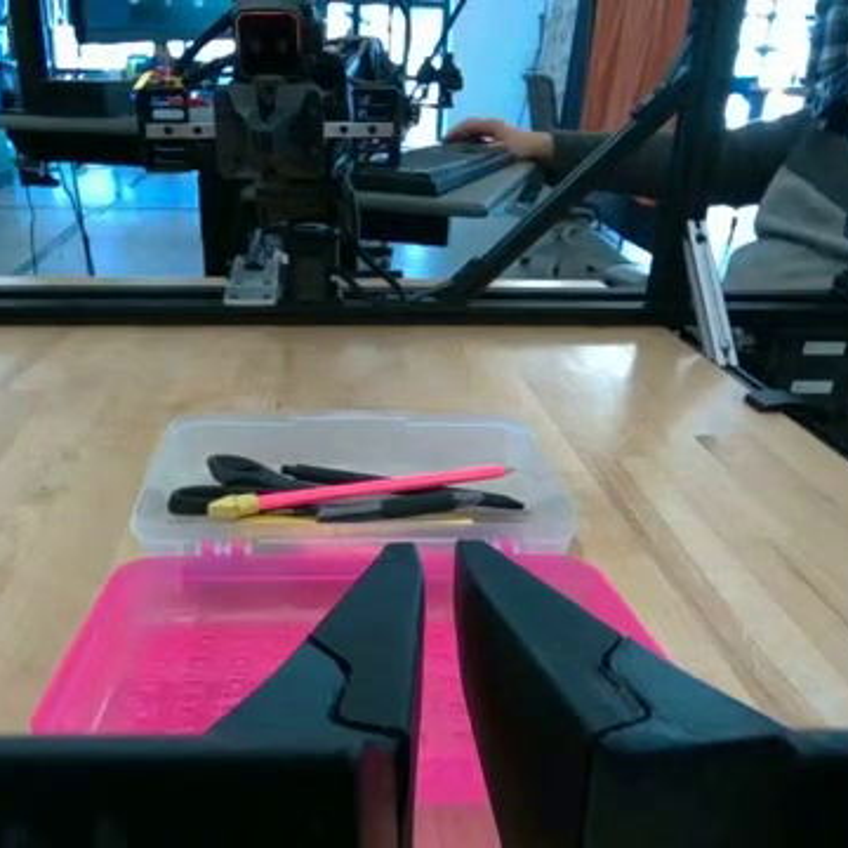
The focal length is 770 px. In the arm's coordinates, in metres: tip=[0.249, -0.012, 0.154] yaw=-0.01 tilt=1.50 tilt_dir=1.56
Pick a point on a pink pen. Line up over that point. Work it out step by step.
Pink pen: pixel (366, 486)
Spot straight below the gripper: below the image
Offset right in the image ~ -0.005 m
Offset up in the image ~ 0.293 m
Image right, in the arm's axes = (cos(yaw), sin(yaw)) = (cos(-0.01), sin(-0.01)) = (1.000, -0.010)
Image up, in the arm's axes = (-sin(yaw), cos(yaw)) = (0.010, 1.000)
Move = offset right * image right + offset up * image up = -0.005 * (1.000, -0.010) + 0.293 * (0.010, 1.000) = (-0.002, 0.293) m
Target = tip + move = (0.249, -0.012) + (-0.002, 0.293) = (0.247, 0.281) m
Distance to move = sqrt((-0.002)**2 + 0.293**2) = 0.293 m
Already lined up (within 0.02 m)? 0.293 >= 0.02, so no
